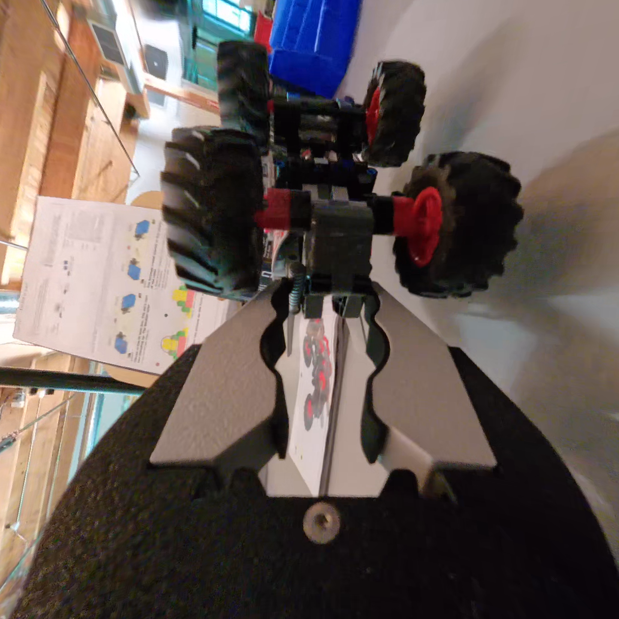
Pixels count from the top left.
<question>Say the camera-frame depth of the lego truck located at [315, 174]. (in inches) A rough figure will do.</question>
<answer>6 in.</answer>
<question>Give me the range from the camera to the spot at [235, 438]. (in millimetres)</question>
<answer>67 mm.</answer>
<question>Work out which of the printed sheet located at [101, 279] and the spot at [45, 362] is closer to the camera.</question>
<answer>The printed sheet located at [101, 279].</answer>
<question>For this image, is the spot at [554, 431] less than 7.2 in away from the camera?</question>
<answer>Yes.</answer>
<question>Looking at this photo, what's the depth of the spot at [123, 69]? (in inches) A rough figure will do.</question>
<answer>193 in.</answer>
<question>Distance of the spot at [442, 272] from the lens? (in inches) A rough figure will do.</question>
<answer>4 in.</answer>
